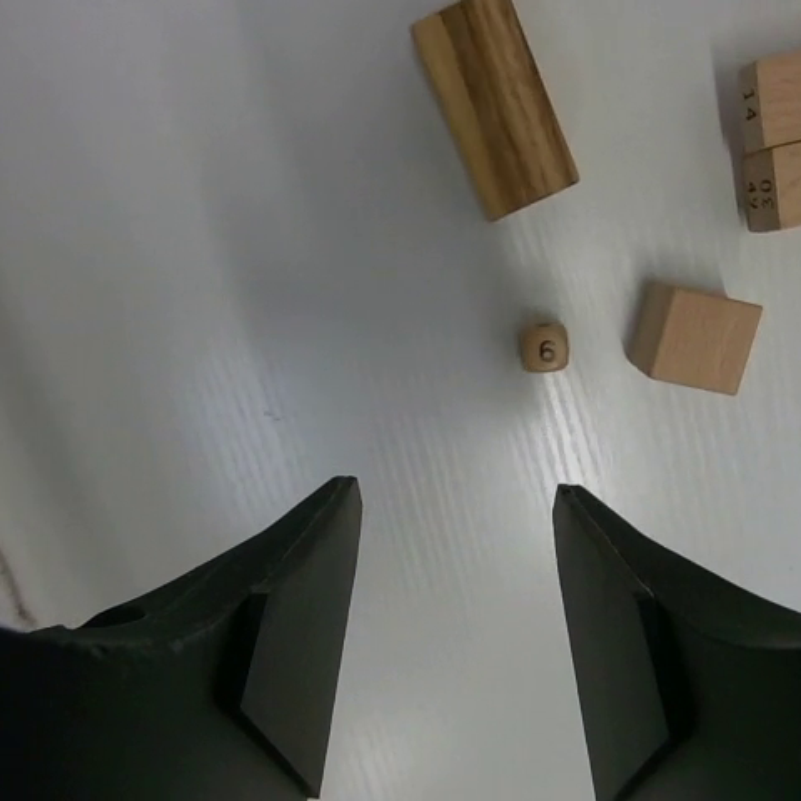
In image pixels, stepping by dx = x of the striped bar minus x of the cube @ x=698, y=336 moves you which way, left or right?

left

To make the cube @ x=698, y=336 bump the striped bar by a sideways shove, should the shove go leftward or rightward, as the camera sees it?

leftward

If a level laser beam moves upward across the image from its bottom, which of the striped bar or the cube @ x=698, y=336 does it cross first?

the cube

